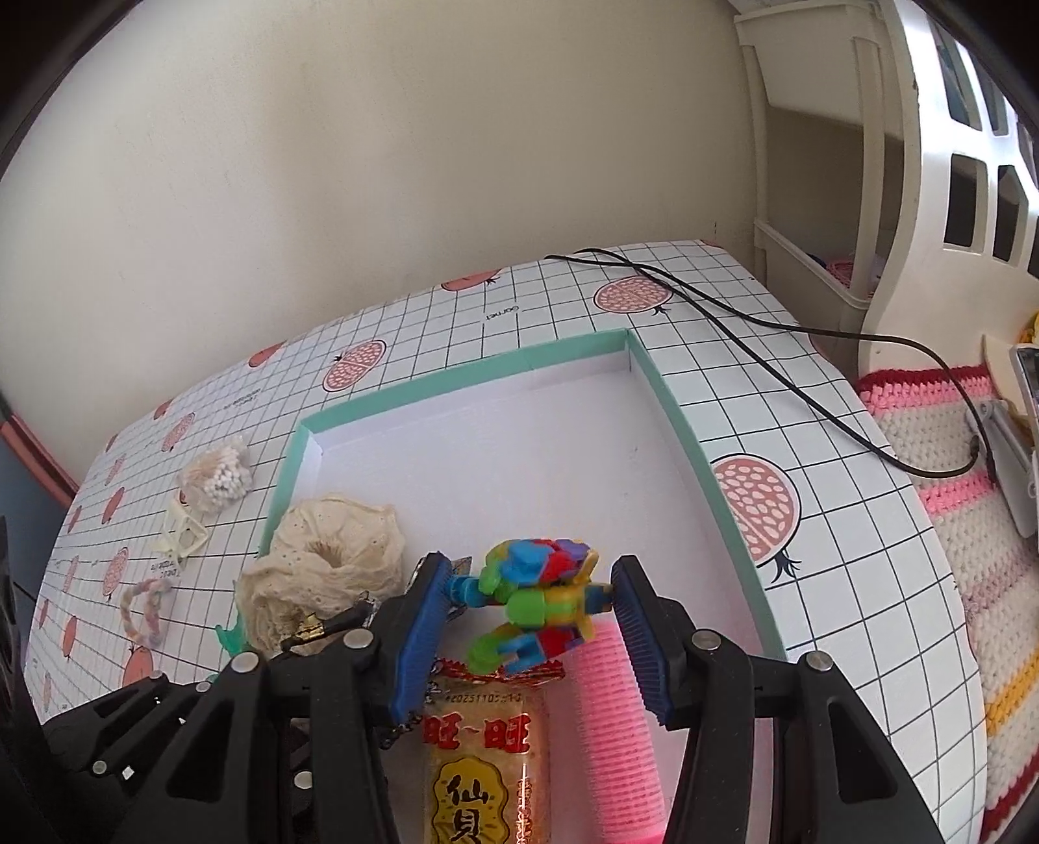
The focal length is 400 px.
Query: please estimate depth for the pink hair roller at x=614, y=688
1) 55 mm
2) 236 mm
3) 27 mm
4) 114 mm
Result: 4)
